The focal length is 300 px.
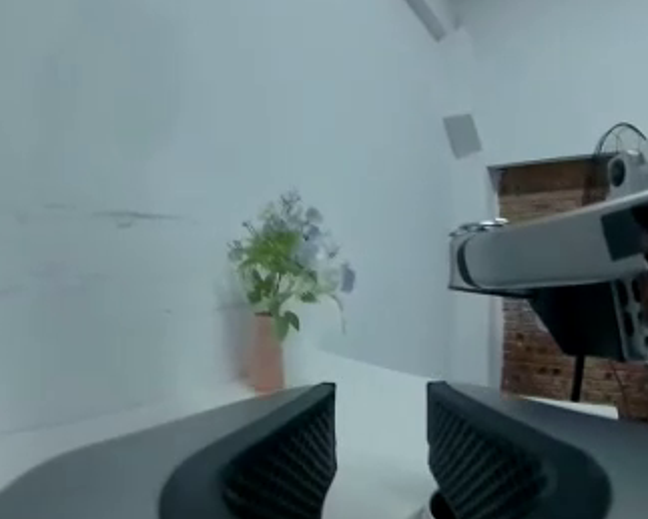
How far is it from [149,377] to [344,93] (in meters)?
0.778

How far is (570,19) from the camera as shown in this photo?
963mm

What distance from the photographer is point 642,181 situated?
104mm

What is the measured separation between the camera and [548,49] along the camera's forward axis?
3.505ft

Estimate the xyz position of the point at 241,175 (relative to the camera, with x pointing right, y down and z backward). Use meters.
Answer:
(-0.153, -0.152, -0.542)

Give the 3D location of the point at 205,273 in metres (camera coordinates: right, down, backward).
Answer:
(-0.197, 0.024, -0.500)

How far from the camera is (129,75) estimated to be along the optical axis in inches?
14.97

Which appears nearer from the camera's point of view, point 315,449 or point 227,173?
point 315,449

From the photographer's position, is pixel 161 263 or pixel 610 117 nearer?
pixel 161 263

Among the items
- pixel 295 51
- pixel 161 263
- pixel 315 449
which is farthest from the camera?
pixel 295 51

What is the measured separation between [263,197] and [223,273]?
0.165 metres

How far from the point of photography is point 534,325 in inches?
54.07

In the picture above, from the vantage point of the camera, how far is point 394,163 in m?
0.952

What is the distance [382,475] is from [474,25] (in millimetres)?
2030

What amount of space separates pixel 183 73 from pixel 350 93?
0.481 metres

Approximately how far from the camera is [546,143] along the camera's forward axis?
3.748 ft

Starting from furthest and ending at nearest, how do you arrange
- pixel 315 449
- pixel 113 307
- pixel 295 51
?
1. pixel 295 51
2. pixel 113 307
3. pixel 315 449

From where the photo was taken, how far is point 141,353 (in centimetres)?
42.3

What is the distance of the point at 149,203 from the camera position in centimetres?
42.7

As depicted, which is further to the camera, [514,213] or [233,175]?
[514,213]

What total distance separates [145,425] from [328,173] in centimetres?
61.2

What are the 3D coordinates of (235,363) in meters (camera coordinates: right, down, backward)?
(-0.162, 0.190, -0.542)

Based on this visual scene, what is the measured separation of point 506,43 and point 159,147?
5.723 ft
